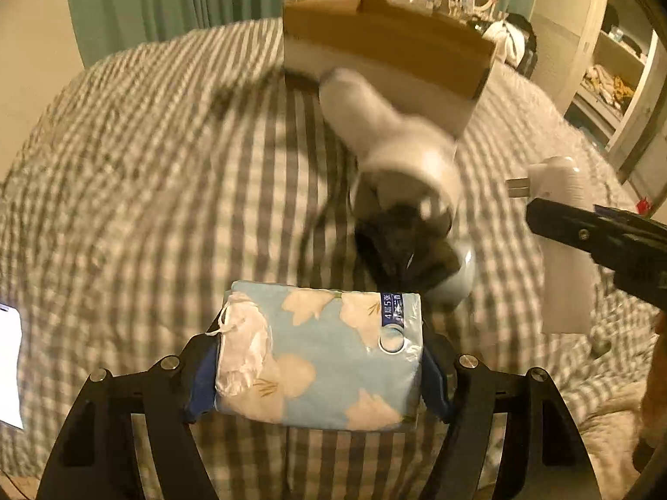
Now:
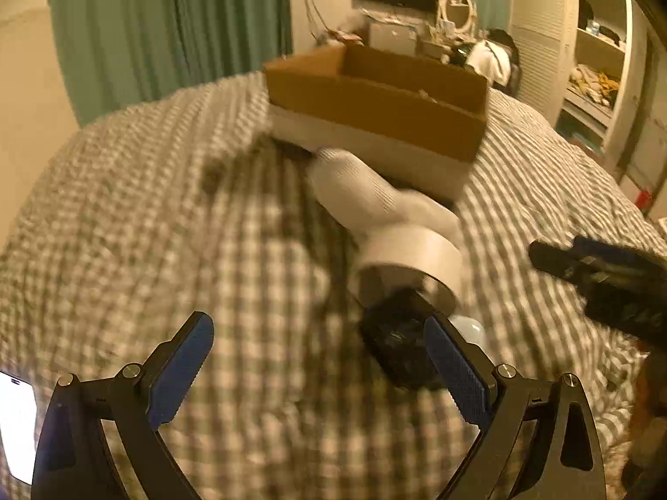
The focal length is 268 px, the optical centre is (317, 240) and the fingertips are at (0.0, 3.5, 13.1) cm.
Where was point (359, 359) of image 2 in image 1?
[352, 268]
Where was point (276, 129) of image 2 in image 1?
[287, 62]
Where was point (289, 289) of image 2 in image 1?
[289, 192]
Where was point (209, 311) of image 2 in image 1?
[211, 206]
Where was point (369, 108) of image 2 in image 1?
[379, 40]
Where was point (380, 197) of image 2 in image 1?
[384, 115]
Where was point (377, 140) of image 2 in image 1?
[386, 71]
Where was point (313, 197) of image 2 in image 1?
[319, 117]
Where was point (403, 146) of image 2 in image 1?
[411, 79]
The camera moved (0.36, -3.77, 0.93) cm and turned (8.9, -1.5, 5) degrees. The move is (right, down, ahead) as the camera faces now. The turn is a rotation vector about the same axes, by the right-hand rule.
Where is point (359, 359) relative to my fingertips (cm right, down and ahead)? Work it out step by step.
In image 1: (352, 268)
Lens distortion: too large to triangulate
Depth ≈ 17.9 cm
Right of the camera ≈ 3.0 cm
Down from the camera ≈ 8.6 cm
Offset = (right, down, depth) - fingertips = (3.0, 8.6, 17.9) - (0.0, 3.5, 13.1) = (3.0, 5.1, 4.8) cm
Would closing now pinch that exact spot? no
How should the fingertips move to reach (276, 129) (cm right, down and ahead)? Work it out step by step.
In image 1: (287, 62)
Lens distortion: too large to triangulate
Depth ≈ 27.5 cm
Right of the camera ≈ -4.6 cm
Down from the camera ≈ -12.3 cm
Offset = (right, down, depth) - fingertips = (-4.6, -12.3, 27.5) - (0.0, 3.5, 13.1) = (-4.6, -15.8, 14.4) cm
Would closing now pinch that exact spot? no
